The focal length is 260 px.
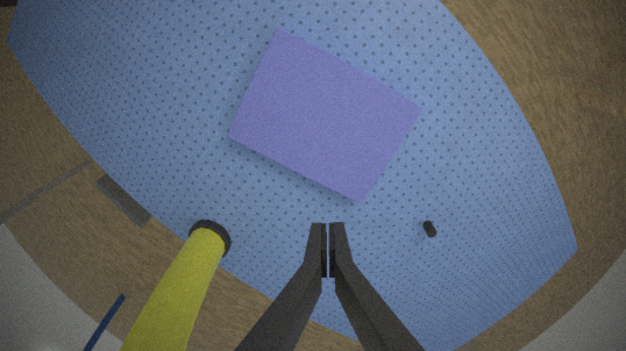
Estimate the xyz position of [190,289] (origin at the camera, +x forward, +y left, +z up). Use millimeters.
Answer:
(333, 179, -169)

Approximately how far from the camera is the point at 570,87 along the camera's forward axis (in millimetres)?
1111

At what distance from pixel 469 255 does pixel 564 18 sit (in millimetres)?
1818

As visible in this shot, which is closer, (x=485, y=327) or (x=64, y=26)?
(x=64, y=26)

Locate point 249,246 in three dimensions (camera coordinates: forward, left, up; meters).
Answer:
(0.511, 0.128, -0.145)

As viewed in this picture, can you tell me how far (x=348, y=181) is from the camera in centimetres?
41.0

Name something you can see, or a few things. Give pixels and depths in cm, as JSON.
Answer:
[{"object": "cap", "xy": [429, 229], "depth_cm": 44.3}, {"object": "box", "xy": [321, 116], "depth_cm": 37.1}]

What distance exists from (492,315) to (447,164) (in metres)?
0.594

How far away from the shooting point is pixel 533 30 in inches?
39.84

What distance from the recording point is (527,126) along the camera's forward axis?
0.381 metres

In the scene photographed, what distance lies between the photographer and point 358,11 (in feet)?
1.087

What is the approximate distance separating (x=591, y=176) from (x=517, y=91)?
1301 millimetres

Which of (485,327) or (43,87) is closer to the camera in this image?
(43,87)

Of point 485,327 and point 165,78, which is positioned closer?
point 165,78

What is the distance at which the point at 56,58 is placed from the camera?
35.7cm

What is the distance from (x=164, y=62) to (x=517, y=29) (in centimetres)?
170.2

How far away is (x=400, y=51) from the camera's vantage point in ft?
1.156

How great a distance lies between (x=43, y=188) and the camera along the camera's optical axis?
3.437 ft
